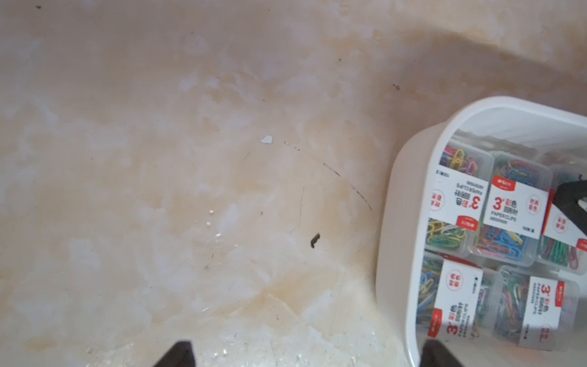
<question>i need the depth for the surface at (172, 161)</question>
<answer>Approximately 20.4 centimetres.</answer>
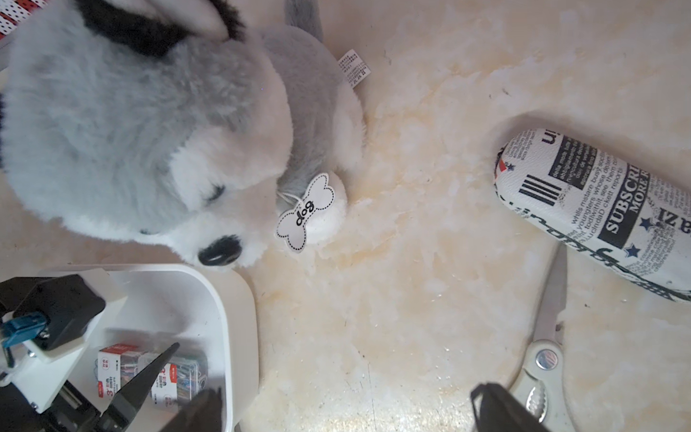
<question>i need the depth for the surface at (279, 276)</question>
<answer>Approximately 32.0 centimetres.</answer>
